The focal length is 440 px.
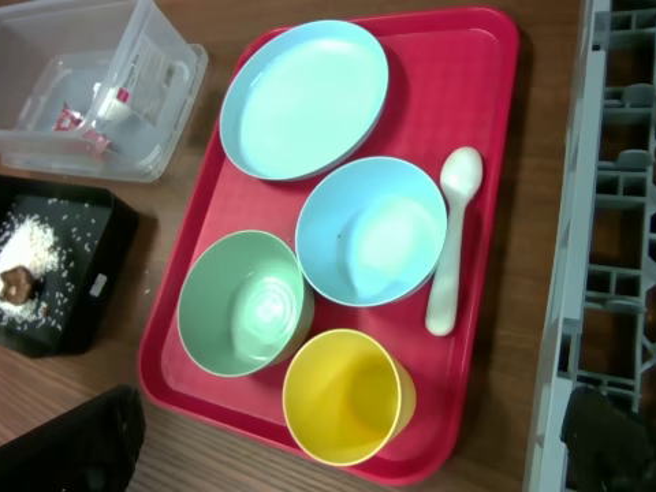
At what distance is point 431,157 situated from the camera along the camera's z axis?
14.99 inches

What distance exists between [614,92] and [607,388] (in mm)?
215

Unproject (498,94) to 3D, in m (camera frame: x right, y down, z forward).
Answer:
(0.146, -0.129, 0.369)

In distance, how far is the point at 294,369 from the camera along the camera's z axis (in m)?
0.277

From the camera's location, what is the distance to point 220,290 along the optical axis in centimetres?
40.2

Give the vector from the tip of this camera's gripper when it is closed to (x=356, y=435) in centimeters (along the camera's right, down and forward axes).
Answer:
(1.4, 9.6, 20.9)

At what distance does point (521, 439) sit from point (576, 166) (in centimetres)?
18.0

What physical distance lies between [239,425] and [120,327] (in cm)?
18.5

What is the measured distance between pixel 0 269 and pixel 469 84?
0.599 metres

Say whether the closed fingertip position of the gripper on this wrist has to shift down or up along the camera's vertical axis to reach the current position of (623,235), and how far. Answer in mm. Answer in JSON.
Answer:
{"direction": "up", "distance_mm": 42}

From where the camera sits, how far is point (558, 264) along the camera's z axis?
0.269 metres

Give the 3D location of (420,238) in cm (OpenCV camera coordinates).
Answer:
(7.6, -0.6, 35.8)

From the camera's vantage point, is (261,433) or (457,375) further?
(261,433)

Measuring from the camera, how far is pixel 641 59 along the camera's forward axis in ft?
1.083

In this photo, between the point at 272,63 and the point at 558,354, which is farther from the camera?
the point at 272,63

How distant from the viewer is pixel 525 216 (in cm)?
33.3

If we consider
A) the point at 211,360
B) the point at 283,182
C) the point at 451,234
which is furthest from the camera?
the point at 283,182

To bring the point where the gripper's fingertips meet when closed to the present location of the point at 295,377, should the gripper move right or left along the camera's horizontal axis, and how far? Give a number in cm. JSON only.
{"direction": "left", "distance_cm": 2.5}

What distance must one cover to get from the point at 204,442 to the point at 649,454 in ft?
1.247

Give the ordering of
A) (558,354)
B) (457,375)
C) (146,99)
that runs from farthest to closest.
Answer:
(146,99) → (457,375) → (558,354)

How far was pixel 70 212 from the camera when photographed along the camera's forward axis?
0.561 metres

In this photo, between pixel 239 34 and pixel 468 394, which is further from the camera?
pixel 239 34

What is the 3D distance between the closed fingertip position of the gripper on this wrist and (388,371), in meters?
0.239

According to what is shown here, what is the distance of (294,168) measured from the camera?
17.14 inches

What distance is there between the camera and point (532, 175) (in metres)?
0.341

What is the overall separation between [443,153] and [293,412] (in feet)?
0.793

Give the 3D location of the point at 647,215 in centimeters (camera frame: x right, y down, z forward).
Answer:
(21.3, -2.1, 28.2)
